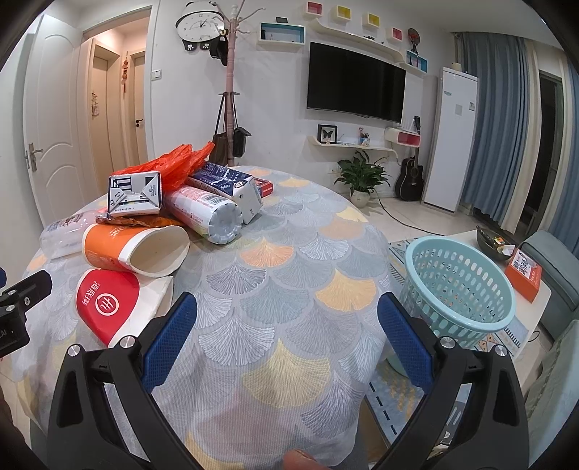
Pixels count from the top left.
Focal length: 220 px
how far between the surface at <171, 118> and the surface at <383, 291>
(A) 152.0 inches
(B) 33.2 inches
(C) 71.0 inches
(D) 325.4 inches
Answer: C
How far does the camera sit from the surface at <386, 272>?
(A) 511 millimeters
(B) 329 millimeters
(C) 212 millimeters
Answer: C
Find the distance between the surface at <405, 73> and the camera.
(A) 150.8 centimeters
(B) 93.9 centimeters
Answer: A
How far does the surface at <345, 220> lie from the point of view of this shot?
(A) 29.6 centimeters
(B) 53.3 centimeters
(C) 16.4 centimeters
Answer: A
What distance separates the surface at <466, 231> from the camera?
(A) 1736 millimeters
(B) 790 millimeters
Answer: A
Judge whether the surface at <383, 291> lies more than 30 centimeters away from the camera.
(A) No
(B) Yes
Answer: A
